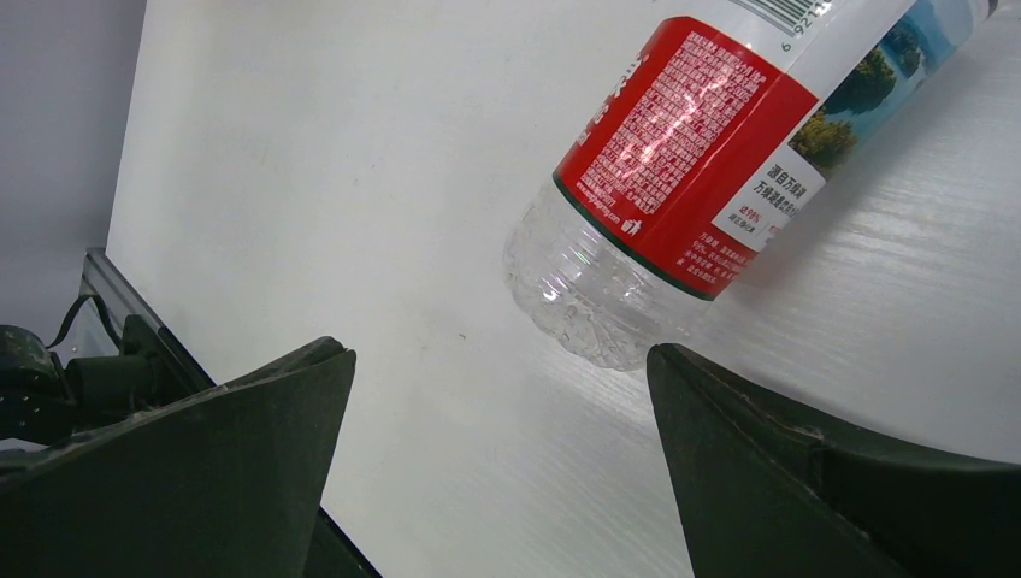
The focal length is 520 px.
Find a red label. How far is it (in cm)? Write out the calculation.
Pixel: (703, 108)
Edge pixels: (627, 252), (765, 61)
Apparent span = √((765 - 627)² + (252 - 61)²) = 236 px
Real span ≈ 5.3 cm
Depth = focal length · real span / apparent span = 520 · 5.3 / 236 = 11.7 cm
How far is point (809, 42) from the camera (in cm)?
11.0
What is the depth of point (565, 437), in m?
0.214
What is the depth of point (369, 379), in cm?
29.4
